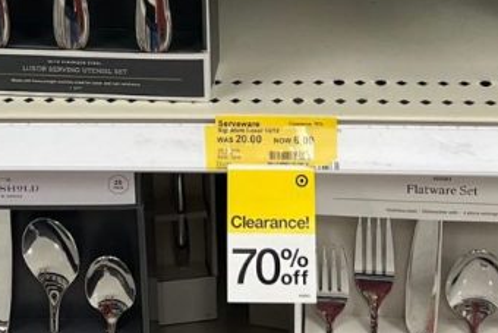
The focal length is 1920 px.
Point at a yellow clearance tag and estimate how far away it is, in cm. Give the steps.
Position in the image: (271, 235)
Endpoints: (271, 167), (273, 302)
Apparent size = √((273 - 271)² + (302 - 167)²) = 135 px
Real size ≈ 9.3 cm
Distance = focal length × real size / apparent size = 1920 × 9.3 / 135 = 132.3 cm
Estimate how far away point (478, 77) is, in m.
1.382
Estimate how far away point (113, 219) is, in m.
1.417
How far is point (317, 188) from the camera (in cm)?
136.3
